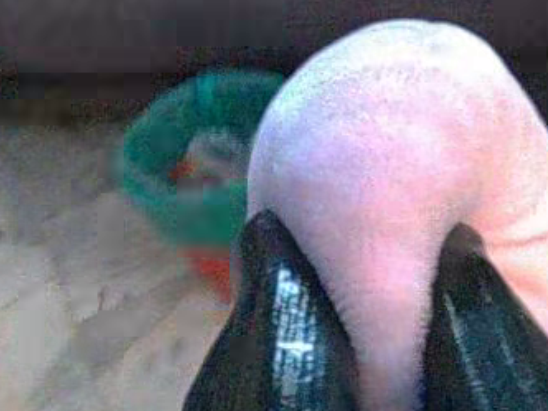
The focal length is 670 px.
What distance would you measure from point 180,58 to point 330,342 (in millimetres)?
971

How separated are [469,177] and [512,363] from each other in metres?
0.028

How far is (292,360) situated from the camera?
0.060m

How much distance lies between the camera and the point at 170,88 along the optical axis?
3.569 ft

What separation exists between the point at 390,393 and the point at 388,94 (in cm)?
3.5

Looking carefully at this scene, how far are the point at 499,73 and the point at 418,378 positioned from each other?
0.049 meters

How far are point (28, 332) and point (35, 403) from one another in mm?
131

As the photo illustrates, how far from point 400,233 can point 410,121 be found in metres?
0.014

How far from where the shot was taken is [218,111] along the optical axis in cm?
91.5

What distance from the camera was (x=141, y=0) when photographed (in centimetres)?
95.1

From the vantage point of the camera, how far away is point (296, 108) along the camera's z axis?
0.278 ft

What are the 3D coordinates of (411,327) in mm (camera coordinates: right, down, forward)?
(14, 13, 69)

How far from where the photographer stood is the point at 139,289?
1023mm

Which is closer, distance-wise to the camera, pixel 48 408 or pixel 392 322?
pixel 392 322

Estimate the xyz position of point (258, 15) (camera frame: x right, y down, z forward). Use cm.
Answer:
(-2.1, -25.3, 89.6)

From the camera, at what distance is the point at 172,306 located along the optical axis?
983mm

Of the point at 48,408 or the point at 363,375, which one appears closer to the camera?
the point at 363,375

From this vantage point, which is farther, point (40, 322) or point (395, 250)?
point (40, 322)

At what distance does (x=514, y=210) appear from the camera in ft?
0.328

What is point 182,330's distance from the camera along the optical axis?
37.39 inches

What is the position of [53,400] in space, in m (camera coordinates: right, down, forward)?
(-0.312, 0.276, 0.936)
